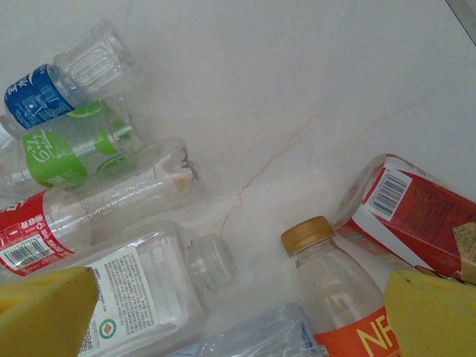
(1) Would the gripper still be short of the red-labelled bottle at (416, 215) after advancing 1.9 inches in the direction it points?
A) Yes
B) No
Solution: A
(2) Figure out the distance from the fingertips to the gold-capped bottle at (334, 282).
A) 6 inches
B) 4 inches
Solution: A
(3) Give me the side offset to the red-labelled bottle at (416, 215), measured from the fingertips.
A) left: 5 inches
B) right: 5 inches
Solution: B
